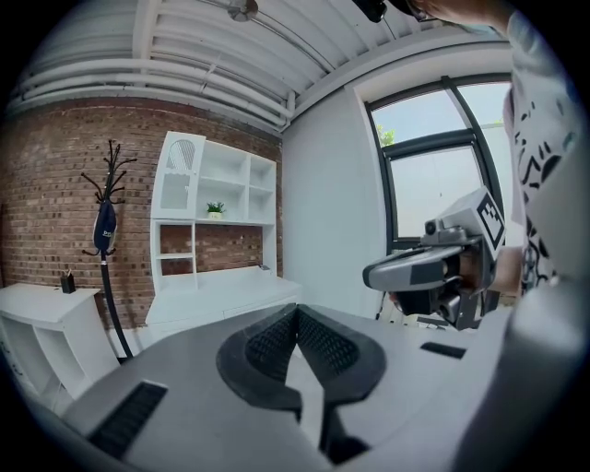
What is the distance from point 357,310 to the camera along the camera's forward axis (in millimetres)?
1064

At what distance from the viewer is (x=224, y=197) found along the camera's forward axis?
3.986 feet

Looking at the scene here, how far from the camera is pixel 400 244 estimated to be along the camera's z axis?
0.983m

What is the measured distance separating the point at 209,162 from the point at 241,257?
99.6cm

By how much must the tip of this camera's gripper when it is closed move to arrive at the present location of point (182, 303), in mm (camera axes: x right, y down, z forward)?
(-670, 353, 529)

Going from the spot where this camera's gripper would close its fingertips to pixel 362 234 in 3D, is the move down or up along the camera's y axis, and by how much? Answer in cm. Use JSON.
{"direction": "up", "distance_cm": 5.5}

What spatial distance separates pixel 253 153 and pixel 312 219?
1.070 m

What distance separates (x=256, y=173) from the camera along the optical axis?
143.7 centimetres

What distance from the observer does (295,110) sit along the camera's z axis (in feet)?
4.598

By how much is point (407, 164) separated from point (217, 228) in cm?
183.6

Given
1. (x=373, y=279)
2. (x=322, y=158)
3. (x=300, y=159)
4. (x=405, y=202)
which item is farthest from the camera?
(x=300, y=159)

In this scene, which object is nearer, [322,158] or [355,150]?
[355,150]

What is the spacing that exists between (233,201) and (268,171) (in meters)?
0.488

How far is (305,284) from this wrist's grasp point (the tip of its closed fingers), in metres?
1.485

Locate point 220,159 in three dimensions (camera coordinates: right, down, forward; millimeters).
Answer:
(-710, -730, 1154)

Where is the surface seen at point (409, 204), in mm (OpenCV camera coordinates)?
(976, -261, 975)

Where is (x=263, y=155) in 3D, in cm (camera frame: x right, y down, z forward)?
(-39.5, -99.8, 158.9)

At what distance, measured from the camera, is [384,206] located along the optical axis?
3.437 feet

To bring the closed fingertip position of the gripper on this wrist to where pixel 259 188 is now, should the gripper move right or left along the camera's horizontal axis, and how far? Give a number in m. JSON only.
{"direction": "left", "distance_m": 0.329}

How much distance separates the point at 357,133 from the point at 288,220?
118.6 centimetres

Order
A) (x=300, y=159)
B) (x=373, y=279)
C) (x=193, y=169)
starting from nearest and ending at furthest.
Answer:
1. (x=373, y=279)
2. (x=193, y=169)
3. (x=300, y=159)

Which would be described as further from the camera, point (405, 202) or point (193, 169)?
point (405, 202)

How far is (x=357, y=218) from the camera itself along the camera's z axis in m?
1.081

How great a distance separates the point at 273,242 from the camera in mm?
1341

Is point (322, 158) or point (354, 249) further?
point (322, 158)

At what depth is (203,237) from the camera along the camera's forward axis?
1.140m

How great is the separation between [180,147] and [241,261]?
116.0 centimetres
